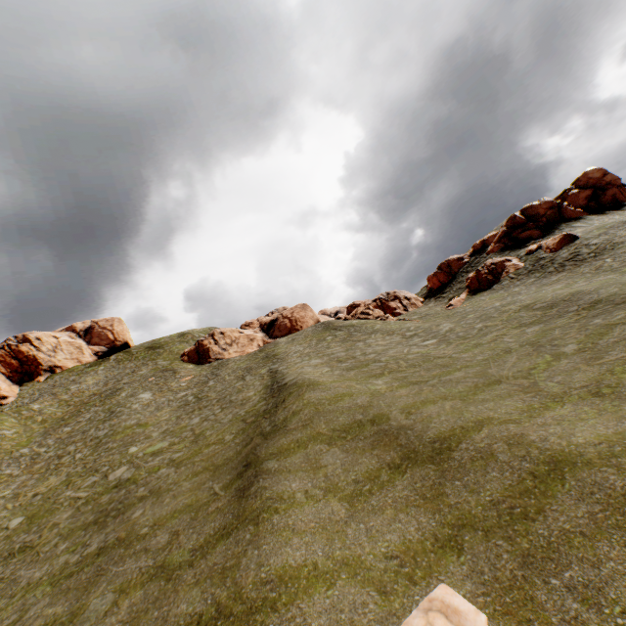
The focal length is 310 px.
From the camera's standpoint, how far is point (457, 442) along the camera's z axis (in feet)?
34.6

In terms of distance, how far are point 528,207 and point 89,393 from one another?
6867cm

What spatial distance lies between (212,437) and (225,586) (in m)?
13.6

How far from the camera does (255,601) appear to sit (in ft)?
23.7

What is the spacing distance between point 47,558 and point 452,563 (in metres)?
18.1

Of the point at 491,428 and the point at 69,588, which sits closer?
the point at 491,428

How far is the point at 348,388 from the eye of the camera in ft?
60.6

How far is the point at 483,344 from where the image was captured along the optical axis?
2053 centimetres

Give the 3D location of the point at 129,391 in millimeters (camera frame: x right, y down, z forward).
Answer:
(-23987, 10298, 40938)

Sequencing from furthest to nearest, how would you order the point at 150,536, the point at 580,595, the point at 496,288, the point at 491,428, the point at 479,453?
1. the point at 496,288
2. the point at 150,536
3. the point at 491,428
4. the point at 479,453
5. the point at 580,595

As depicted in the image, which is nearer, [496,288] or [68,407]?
[496,288]

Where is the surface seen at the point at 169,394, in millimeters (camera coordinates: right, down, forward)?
(-17154, 9777, 37469)

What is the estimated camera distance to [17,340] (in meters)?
61.6

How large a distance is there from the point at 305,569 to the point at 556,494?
624 cm

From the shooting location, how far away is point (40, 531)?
17.1 meters

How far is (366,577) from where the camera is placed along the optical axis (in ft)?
23.6

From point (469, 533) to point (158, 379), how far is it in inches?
1781

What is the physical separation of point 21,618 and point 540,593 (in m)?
16.5

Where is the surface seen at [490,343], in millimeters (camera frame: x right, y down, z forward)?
(11441, 1986, 20172)

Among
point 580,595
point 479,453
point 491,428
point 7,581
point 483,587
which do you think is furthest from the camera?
point 7,581

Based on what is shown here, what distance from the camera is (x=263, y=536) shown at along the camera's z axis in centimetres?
917

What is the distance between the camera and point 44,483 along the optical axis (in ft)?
75.8

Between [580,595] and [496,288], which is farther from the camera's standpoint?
[496,288]
